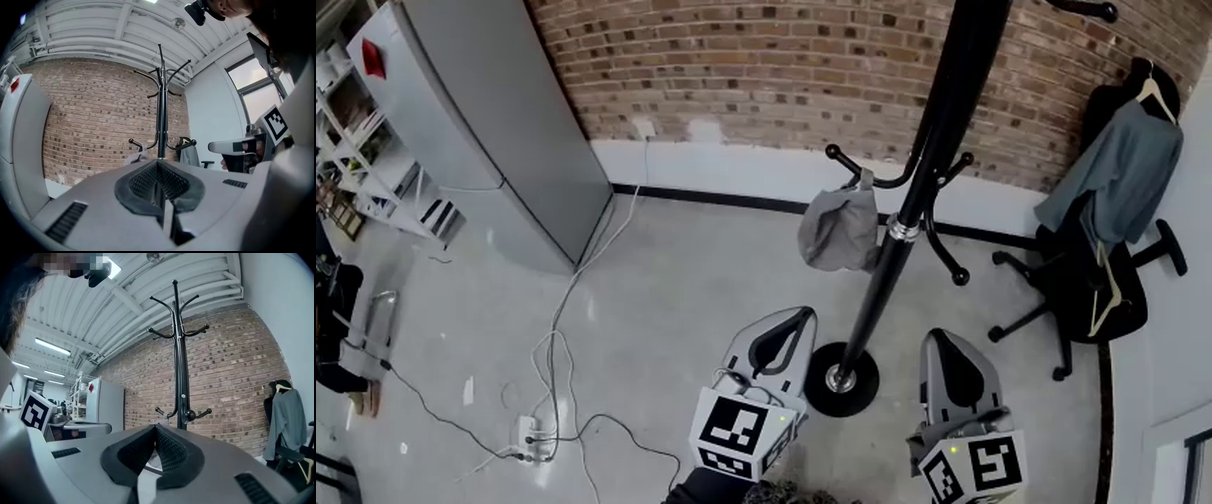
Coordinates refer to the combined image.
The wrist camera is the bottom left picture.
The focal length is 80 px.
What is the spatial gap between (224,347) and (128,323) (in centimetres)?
195.5

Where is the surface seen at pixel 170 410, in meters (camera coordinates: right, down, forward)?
(0.182, 0.433, 1.094)

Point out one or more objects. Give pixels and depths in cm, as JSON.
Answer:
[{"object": "stand", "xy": [180, 360], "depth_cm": 31.2}]

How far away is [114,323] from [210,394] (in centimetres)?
232.5

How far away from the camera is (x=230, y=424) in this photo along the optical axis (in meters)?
0.685

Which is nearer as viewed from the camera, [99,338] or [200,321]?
[200,321]

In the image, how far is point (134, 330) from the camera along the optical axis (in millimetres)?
1569

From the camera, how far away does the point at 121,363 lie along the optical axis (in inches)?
78.25

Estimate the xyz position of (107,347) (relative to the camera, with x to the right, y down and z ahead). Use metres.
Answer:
(-1.370, -0.858, 2.124)

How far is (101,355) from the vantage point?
87.56 inches

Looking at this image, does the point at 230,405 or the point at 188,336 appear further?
the point at 230,405

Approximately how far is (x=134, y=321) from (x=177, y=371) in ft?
4.953

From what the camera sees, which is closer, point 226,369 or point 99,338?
point 226,369

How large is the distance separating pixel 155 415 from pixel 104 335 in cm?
233.4

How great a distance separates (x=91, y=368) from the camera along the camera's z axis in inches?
114.01

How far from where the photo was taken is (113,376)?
2.045m

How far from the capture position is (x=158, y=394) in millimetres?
1249

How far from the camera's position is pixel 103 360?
8.379 ft
